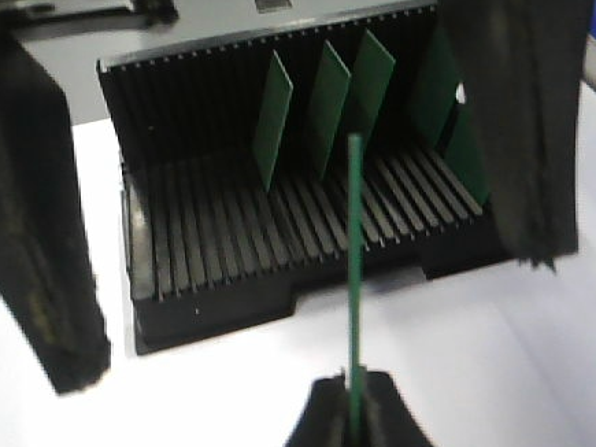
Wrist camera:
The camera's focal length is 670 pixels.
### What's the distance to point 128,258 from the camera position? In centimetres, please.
41.0 centimetres.

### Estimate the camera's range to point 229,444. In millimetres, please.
346 millimetres.

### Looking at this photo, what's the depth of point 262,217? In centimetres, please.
42.3 centimetres.

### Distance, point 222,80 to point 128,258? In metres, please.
0.142 metres.

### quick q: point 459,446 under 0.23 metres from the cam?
No.

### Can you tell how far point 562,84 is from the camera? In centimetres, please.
12.2 centimetres.

